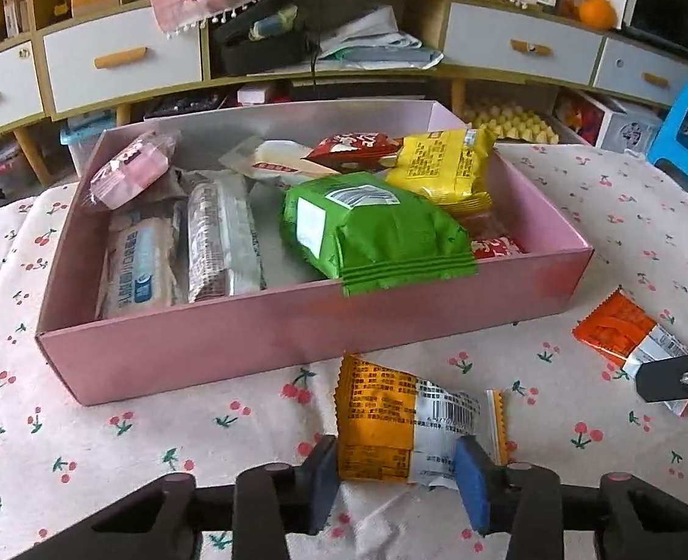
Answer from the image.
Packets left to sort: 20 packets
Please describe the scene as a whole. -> A pink open box containing several colourful packets stands on a table covered with a white cherry-patterned cloth. Two more packets lie on the cloth outside the box, one of them between the dark fingers of a gripper. Wooden furniture with pale drawers is visible in the background.
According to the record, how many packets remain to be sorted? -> 20 packets
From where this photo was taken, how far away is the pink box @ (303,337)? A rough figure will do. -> 18 cm
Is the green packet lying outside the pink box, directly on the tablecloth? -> No, it is in the box.
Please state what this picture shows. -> The picture shows a robotic gripper near a packet on a table, in front of a pink box holding assorted wrapped packages.
